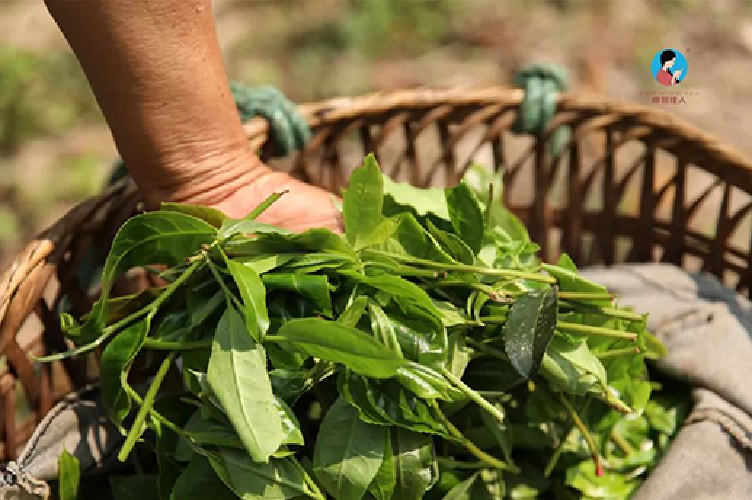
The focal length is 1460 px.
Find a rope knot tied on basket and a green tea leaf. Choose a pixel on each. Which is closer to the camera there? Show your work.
Rope knot tied on basket: at (541, 101), depth ≈ 87.6 cm
Green tea leaf: at (245, 387), depth ≈ 66.7 cm
Depths: 66.7 < 87.6
Closer to the camera: green tea leaf
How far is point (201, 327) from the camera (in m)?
0.712
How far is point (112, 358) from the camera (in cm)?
71.0
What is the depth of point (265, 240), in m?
0.707
